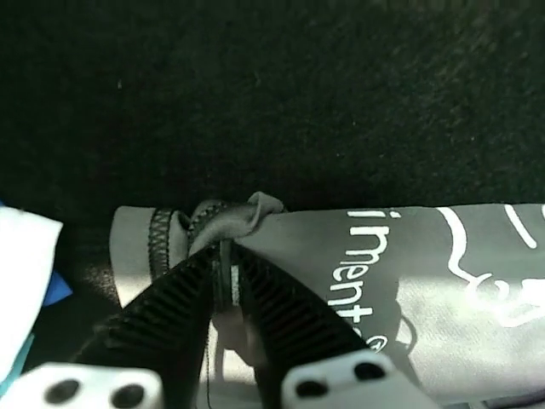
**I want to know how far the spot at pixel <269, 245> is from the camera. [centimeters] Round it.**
13 cm.

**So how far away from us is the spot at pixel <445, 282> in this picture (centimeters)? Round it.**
15 cm.

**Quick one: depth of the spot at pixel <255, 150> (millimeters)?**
124 mm.

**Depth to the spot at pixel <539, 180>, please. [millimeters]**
134 mm.

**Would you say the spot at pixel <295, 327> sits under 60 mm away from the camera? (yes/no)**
No.

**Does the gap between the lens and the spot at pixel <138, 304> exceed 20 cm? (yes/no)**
No.

